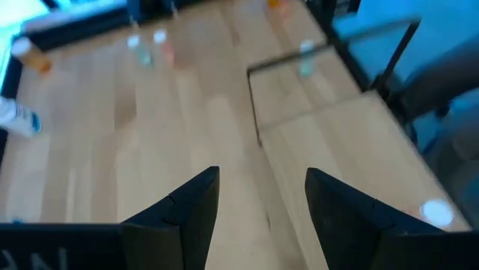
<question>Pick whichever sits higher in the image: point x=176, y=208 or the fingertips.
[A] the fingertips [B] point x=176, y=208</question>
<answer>A</answer>
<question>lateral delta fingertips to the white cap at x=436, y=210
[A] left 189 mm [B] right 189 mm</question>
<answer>B</answer>
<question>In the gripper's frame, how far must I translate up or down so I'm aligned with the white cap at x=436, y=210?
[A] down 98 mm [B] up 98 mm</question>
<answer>A</answer>
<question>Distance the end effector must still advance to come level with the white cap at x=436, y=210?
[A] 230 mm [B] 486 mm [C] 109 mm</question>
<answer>C</answer>
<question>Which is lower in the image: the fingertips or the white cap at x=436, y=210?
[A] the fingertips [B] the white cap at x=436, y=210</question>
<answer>B</answer>
